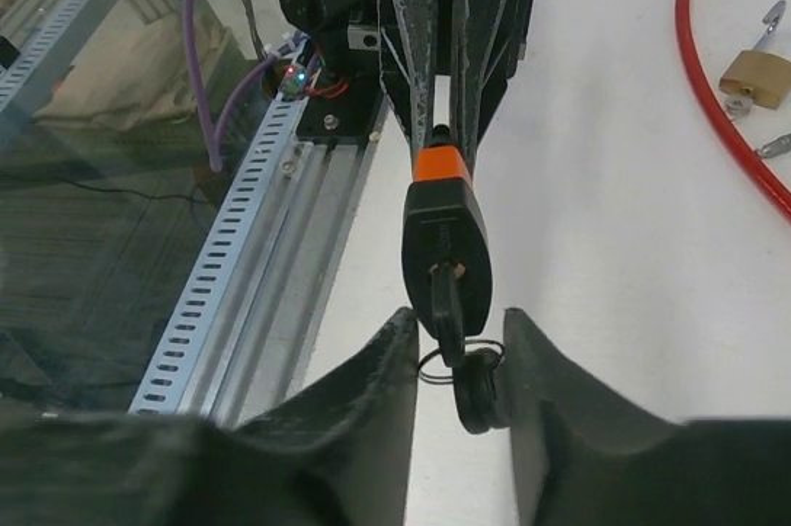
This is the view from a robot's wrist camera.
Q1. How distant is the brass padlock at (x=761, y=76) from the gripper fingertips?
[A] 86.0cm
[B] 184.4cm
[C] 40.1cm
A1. C

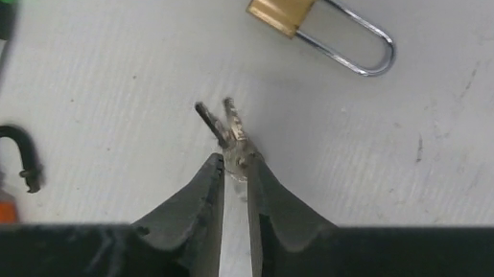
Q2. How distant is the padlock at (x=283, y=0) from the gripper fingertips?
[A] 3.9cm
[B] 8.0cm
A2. B

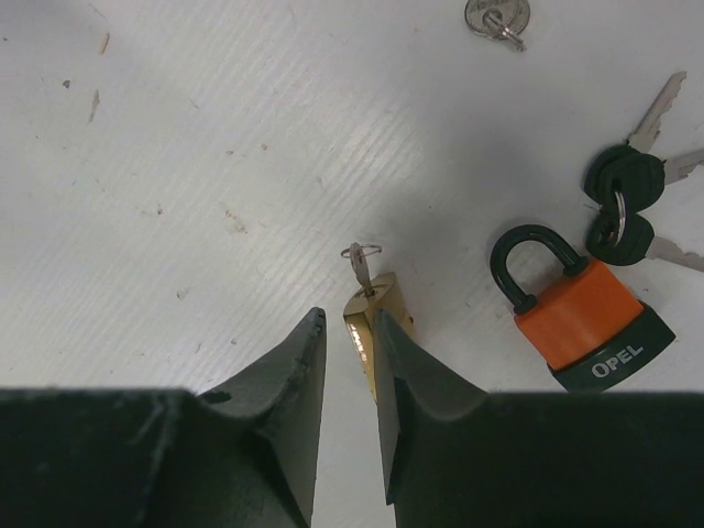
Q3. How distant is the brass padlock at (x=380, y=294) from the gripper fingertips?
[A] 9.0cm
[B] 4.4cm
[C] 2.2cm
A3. C

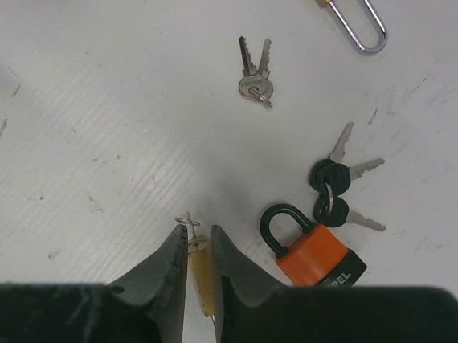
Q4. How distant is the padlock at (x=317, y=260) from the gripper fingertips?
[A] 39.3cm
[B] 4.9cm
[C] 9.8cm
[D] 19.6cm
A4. C

